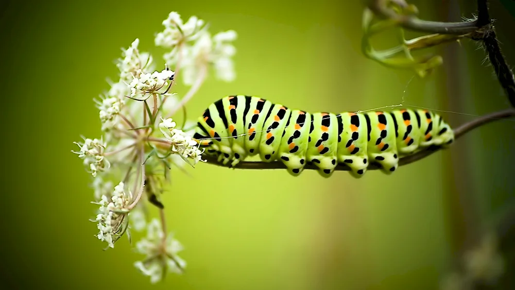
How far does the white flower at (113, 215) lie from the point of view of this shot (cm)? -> About 7.8 cm from the camera.
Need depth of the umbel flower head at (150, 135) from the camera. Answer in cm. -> The depth is 8.4 cm.
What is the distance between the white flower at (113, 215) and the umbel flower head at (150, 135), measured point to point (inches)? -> About 0.5 in.
